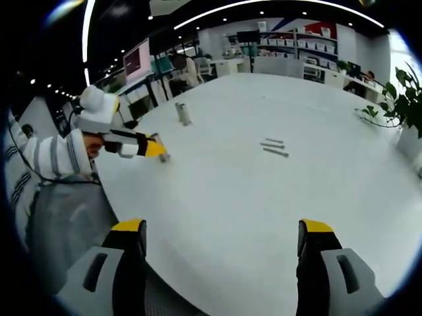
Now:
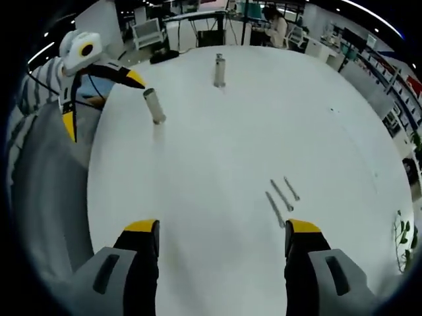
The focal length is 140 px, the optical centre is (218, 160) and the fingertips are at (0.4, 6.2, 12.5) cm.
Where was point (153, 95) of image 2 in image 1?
[158, 138]
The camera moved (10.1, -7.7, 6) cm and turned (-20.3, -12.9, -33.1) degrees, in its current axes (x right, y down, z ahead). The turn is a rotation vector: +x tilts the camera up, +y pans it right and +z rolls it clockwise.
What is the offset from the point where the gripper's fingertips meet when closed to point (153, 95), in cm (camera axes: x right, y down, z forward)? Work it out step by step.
Match in image 1: (158, 138)
Lens distortion: too large to triangulate
Estimated depth ≈ 17.5 cm
Right of the camera ≈ -9.6 cm
Down from the camera ≈ -9.7 cm
Offset = (right, down, depth) − fingertips = (-9.6, -9.7, 17.5) − (0.4, 6.2, 12.5) = (-10.0, -15.9, 5.0) cm
Between the fingers? no
